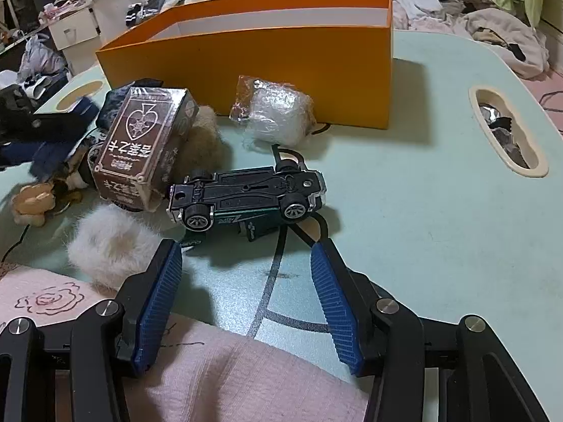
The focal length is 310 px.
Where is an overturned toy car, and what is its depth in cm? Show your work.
Position in the image: (246, 199)
Endpoints: (181, 224), (318, 171)
Apparent span = √((318 - 181)² + (224 - 171)²) = 147 px
Physical span ≈ 6.3 cm
Distance from the camera = focal length · physical span / apparent span = 310 · 6.3 / 147 = 13.3 cm
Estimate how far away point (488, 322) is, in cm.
7.9
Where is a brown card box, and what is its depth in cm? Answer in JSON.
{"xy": [140, 143], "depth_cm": 14.5}
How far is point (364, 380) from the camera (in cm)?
8.2
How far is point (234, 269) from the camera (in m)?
0.13
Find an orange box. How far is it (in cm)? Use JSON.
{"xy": [261, 57], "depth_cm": 18.0}
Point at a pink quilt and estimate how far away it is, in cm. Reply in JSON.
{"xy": [195, 386], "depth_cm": 6.9}
